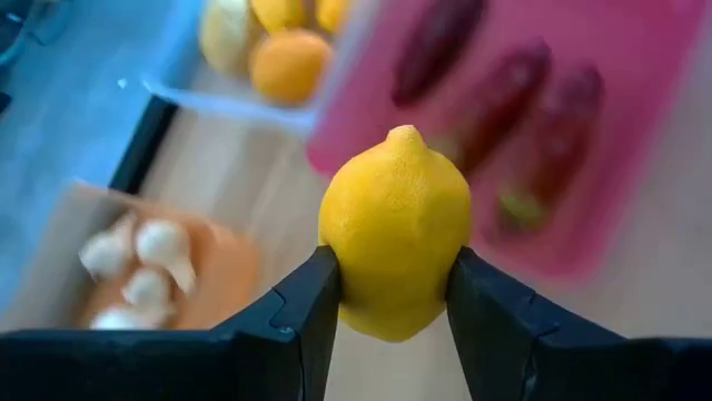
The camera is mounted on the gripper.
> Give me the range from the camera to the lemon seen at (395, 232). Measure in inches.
About 3.6 inches from the camera.
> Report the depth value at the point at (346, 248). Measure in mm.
About 94 millimeters from the camera.
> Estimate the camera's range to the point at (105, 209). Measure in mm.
Approximately 328 millimeters.
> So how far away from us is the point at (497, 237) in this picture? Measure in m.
The camera is 0.255 meters from the point at (497, 237).
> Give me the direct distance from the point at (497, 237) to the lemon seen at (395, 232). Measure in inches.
About 7.4 inches, straight-line.
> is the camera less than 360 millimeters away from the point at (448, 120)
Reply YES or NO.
YES
